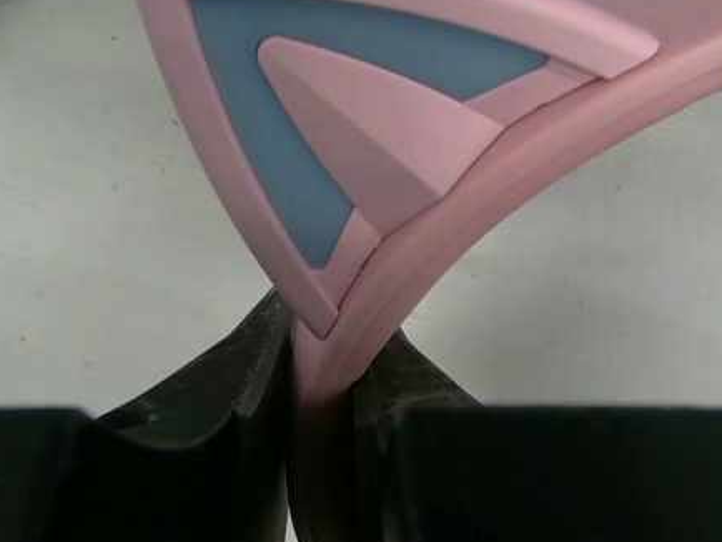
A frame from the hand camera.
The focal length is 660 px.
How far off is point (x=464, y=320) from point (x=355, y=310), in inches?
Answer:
~10.1 inches
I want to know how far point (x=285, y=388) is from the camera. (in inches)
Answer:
~4.3 inches
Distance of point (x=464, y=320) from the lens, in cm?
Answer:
~33.6 centimetres
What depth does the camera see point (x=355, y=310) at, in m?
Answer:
~0.085 metres
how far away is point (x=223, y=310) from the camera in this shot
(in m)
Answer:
~0.329 metres
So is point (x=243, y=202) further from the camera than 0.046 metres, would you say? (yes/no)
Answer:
yes
